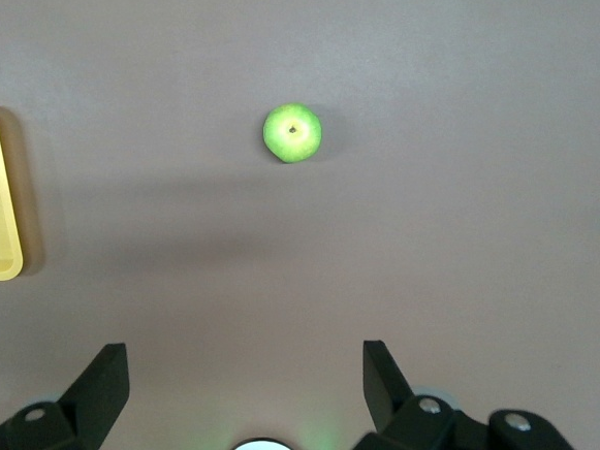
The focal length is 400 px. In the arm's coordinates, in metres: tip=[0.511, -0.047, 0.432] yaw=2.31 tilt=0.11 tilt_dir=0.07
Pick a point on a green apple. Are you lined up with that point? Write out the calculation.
Green apple: pixel (293, 132)
Where the gripper would land: (281, 185)
Gap right in the picture ≈ 0.019 m
Gap up in the picture ≈ 0.079 m
Picture right, in the arm's axes = (cos(yaw), sin(yaw)) = (cos(2.31), sin(2.31)) = (-0.674, 0.739)
Picture up, in the arm's axes = (-sin(yaw), cos(yaw)) = (-0.739, -0.674)
Move = gap right · picture right + gap up · picture up = 0.019 · (-0.674, 0.739) + 0.079 · (-0.739, -0.674) = (-0.071, -0.039) m
New position = tip + move = (0.511, -0.047) + (-0.071, -0.039) = (0.440, -0.086) m
Length of the move = √((-0.071)² + (-0.039)²) = 0.081 m
Lined up (within 0.02 m)? 0.081 ≥ 0.02, so no
